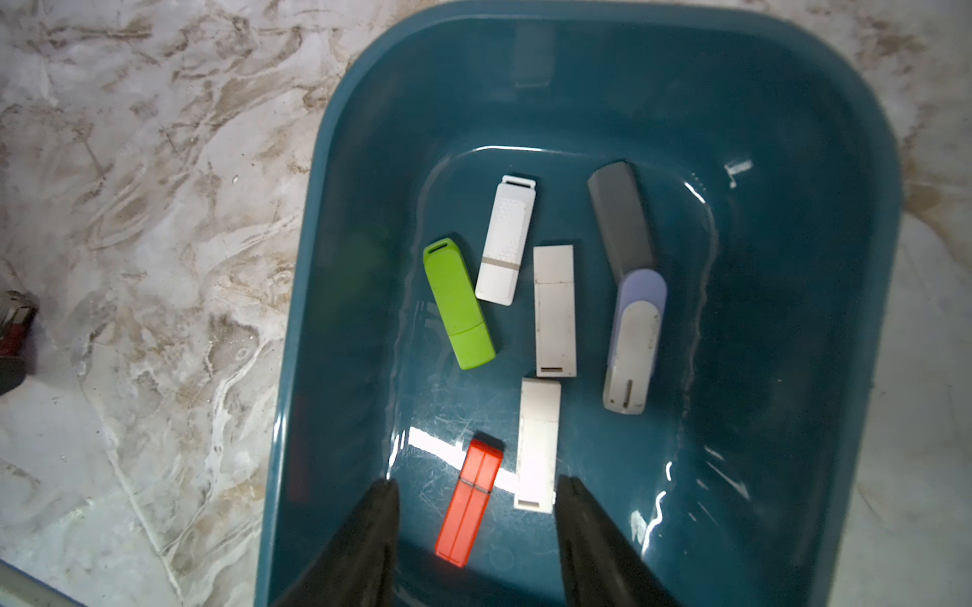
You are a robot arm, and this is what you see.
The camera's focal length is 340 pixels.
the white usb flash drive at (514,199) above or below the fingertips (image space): above
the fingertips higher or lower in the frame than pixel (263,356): lower
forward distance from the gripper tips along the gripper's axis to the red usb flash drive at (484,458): 5.1 centimetres
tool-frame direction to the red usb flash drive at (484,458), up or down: down
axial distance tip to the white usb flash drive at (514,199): 9.6 centimetres
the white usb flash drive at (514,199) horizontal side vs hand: right
